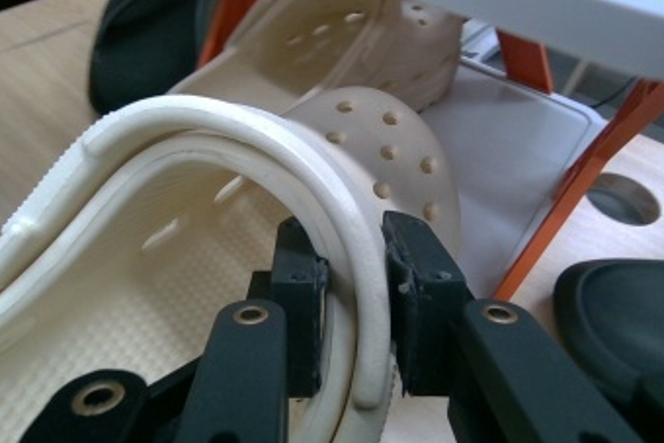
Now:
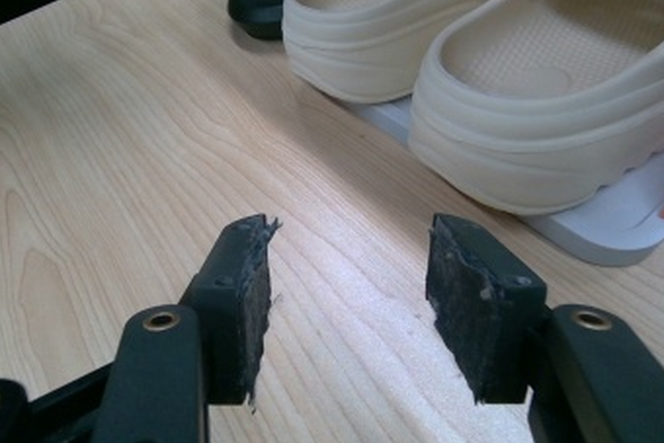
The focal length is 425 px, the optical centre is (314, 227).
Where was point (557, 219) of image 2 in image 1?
hidden
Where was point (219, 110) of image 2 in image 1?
hidden
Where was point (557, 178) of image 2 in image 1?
hidden
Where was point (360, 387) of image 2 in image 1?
out of view
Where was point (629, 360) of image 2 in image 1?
on the gripper
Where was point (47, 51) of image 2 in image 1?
out of view
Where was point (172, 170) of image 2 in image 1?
hidden
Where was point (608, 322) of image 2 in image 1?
on the gripper
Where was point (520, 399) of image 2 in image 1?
on the gripper
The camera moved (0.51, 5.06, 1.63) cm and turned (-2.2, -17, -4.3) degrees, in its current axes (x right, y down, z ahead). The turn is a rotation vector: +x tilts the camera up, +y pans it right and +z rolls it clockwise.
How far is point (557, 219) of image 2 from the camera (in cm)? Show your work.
Same point in image 1: hidden, so can't triangulate
Depth by eye ≈ 17.5 cm
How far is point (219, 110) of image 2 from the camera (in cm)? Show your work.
Same point in image 1: hidden, so can't triangulate
Depth by eye ≈ 27.5 cm
